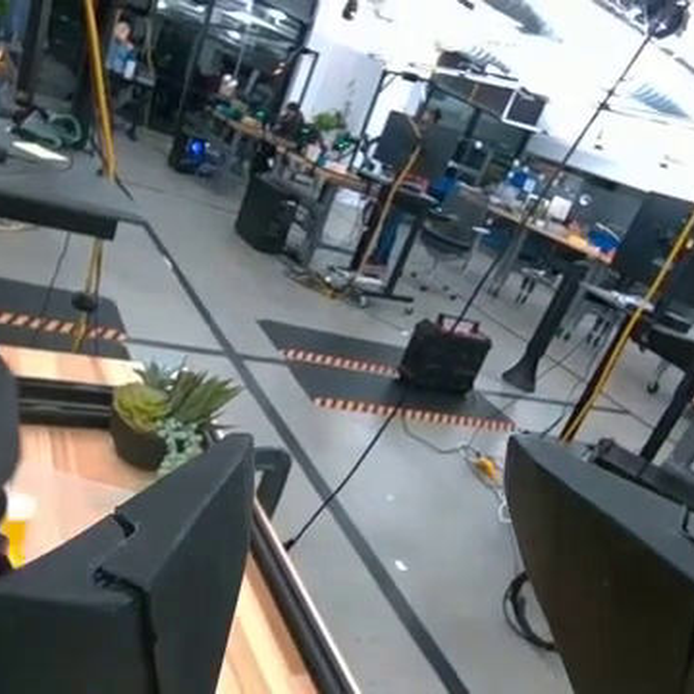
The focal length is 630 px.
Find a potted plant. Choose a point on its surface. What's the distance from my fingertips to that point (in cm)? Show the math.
Where the fingertips would meet: pixel (388, 457), depth ≈ 10.9 cm
Potted plant: pixel (168, 405), depth ≈ 69.7 cm
Ahead = object depth - fingertip depth = 69.7 - 10.9 = 58.8 cm
Right of the fingertips ≈ -18.6 cm
Down from the fingertips ≈ 4.3 cm
Distance = √(ahead² + right² + down²) = √(58.8² + (-18.6)² + 4.3²) = 61.8 cm
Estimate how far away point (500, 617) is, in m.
2.110
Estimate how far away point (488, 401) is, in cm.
399.3
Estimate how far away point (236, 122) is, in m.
5.448
